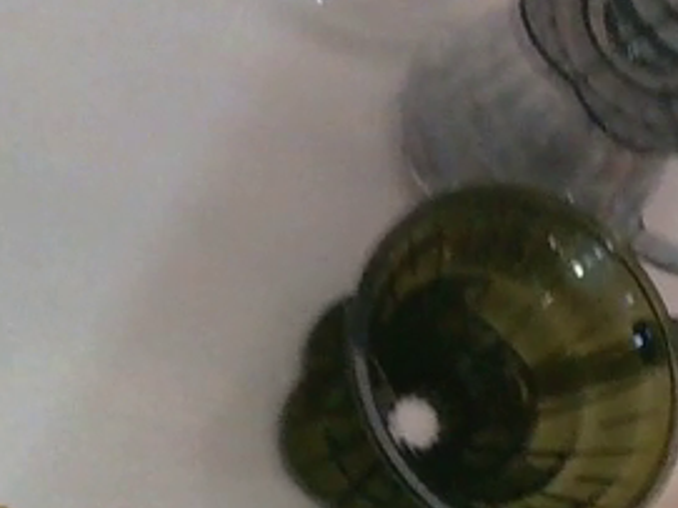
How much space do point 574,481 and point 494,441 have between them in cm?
4.2

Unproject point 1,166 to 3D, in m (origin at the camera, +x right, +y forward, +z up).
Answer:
(-0.104, 0.328, 0.028)

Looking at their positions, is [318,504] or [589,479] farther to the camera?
[318,504]

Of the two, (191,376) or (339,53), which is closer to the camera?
(191,376)

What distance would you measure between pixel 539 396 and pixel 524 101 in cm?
9.7

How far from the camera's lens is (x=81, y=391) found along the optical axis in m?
0.31

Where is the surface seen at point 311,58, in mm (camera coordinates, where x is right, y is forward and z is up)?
(-10, 383, 75)

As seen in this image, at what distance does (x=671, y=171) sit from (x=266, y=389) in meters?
0.21

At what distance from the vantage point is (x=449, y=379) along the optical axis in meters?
0.34

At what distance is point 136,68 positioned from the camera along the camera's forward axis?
0.36 metres

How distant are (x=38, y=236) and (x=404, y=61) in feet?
0.51

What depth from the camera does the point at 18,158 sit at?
0.33 meters

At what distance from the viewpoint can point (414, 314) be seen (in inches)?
12.42

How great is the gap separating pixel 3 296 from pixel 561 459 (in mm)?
174

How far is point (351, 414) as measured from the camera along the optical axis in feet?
1.02

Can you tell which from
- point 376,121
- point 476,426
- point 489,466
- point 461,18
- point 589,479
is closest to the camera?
point 589,479

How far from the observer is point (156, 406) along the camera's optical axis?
1.036 ft

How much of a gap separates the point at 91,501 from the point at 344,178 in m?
0.14

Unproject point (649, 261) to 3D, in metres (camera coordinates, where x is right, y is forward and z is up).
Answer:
(0.130, 0.401, -0.004)

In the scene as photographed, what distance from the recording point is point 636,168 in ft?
1.06

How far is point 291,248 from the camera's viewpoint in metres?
0.35

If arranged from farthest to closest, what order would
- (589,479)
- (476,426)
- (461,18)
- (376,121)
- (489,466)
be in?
(461,18) > (376,121) > (476,426) > (489,466) > (589,479)

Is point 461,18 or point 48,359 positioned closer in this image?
point 48,359
